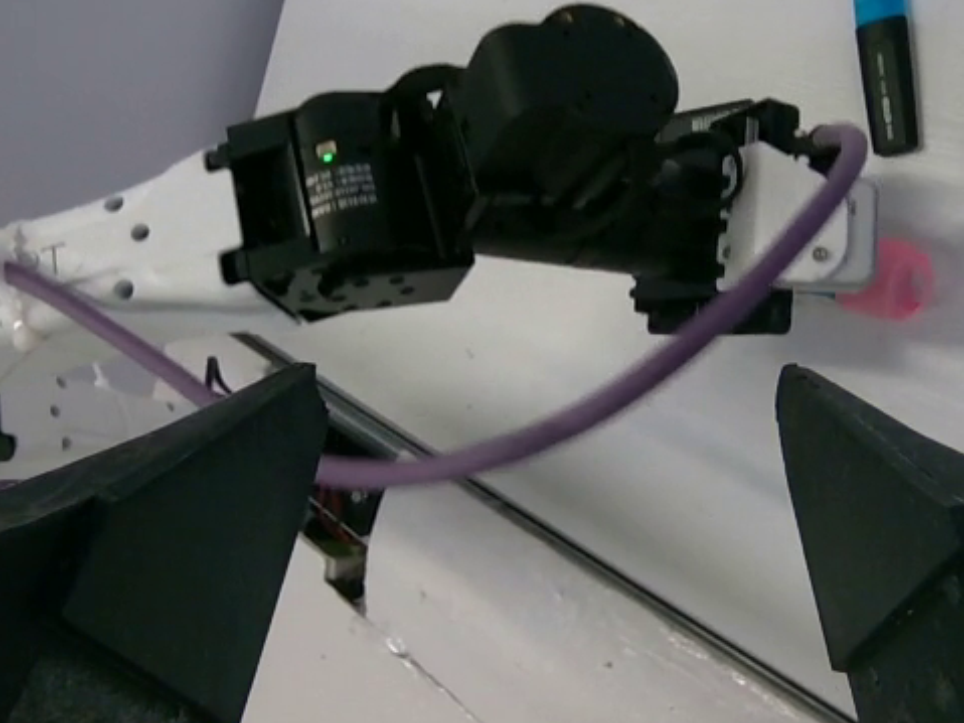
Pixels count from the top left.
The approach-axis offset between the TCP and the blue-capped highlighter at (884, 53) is 11.4in.
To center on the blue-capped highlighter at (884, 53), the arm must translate right.
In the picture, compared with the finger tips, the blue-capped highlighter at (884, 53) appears higher.
